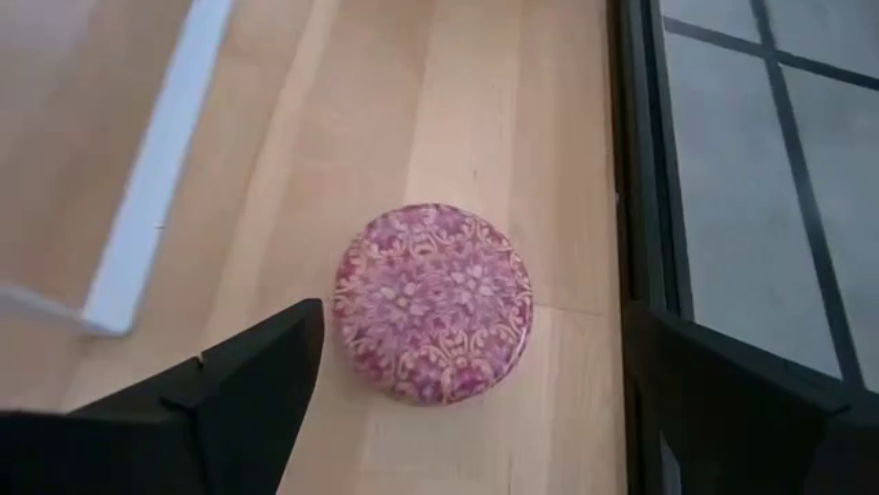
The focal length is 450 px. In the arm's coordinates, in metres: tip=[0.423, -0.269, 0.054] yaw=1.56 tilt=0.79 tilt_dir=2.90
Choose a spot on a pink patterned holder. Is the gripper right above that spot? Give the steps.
Pink patterned holder: pixel (433, 303)
Spot straight below the gripper: (451, 343)
Error right in the image ≈ -0.005 m
Error up in the image ≈ 0.012 m
Image right, in the arm's axes = (cos(yaw), sin(yaw)) = (cos(1.56), sin(1.56)) = (0.011, 1.000)
Image up, in the arm's axes = (-sin(yaw), cos(yaw)) = (-1.000, 0.011)
Move = error right · image right + error up · image up = -0.005 · (0.011, 1.000) + 0.012 · (-1.000, 0.011) = (-0.012, -0.005) m
Target = tip + move = (0.423, -0.269) + (-0.012, -0.005) = (0.411, -0.274) m
Distance to move = √((-0.012)² + (-0.005)²) = 0.013 m
Lined up (within 0.02 m)? 0.013 < 0.02, so yes
